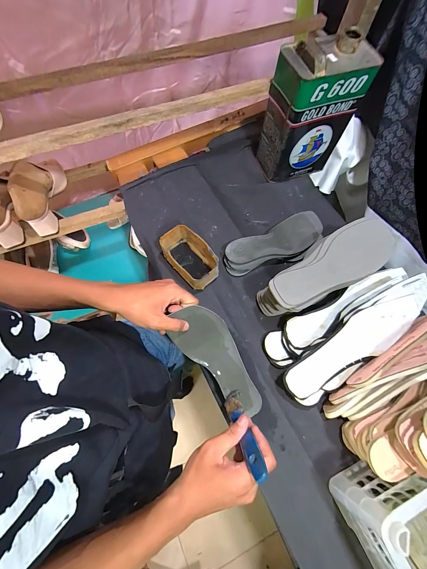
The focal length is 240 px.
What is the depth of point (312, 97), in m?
0.49
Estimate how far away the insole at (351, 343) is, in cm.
43.2
